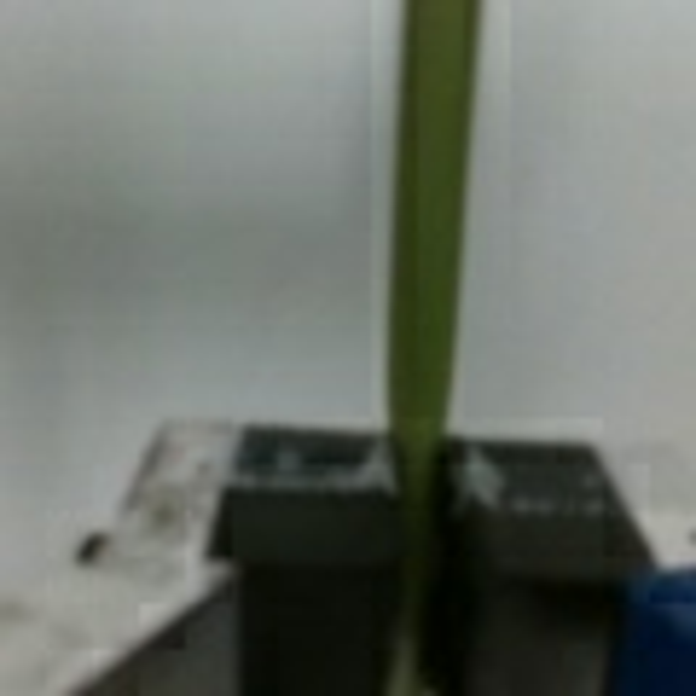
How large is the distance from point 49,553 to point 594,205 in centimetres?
14.7

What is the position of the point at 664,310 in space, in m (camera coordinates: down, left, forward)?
(-0.016, -0.069, 0.211)

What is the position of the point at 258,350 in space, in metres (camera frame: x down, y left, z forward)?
(-0.006, 0.027, 0.198)

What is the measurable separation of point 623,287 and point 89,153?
0.403ft

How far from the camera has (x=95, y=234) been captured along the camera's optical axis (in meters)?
0.188

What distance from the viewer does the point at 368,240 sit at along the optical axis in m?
0.196

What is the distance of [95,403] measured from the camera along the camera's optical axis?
0.195m

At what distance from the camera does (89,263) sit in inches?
7.45

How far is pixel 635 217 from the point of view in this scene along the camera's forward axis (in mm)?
204

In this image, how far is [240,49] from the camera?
18.7 cm

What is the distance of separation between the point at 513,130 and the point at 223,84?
0.210 feet

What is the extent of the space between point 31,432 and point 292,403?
0.057 metres

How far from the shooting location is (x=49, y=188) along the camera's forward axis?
0.186m

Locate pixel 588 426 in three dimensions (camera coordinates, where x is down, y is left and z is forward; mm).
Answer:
(12, -52, 215)

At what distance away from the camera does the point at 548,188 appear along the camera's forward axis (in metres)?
0.200

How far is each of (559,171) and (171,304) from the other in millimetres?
92

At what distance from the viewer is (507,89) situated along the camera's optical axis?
0.640 feet

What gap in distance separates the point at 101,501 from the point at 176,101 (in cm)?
9.0
